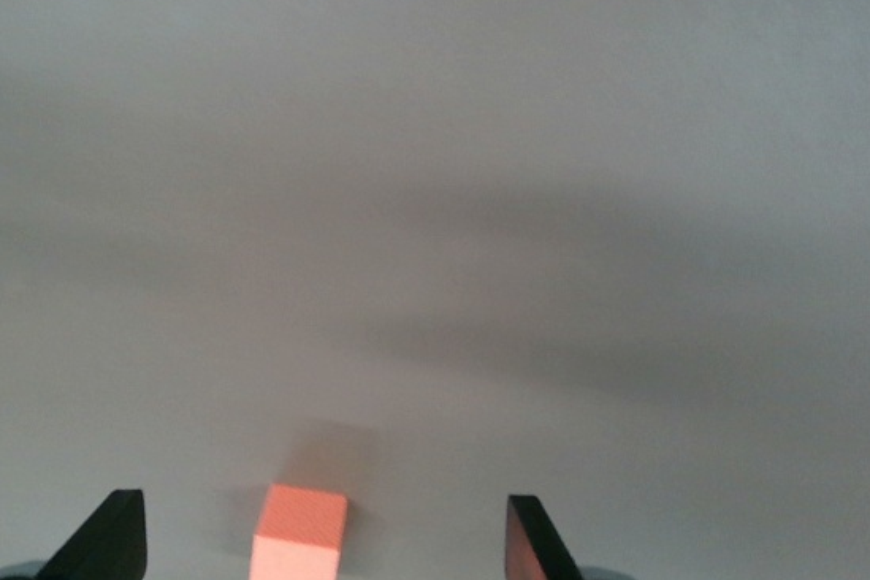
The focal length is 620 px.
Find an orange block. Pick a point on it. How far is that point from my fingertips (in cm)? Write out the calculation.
Where the fingertips would meet: at (331, 506), depth ≈ 16.4 cm
Orange block: at (298, 569), depth ≈ 43.8 cm
Forward = object depth - fingertip depth = 43.8 - 16.4 = 27.4 cm
Right of the fingertips ≈ -4.2 cm
Down from the fingertips ≈ 14.6 cm
Straight-line distance = √(forward² + right² + down²) = √(27.4² + (-4.2)² + 14.6²) = 31.3 cm
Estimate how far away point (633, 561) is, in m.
0.49
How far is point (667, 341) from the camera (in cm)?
42.4
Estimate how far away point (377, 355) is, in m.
0.44
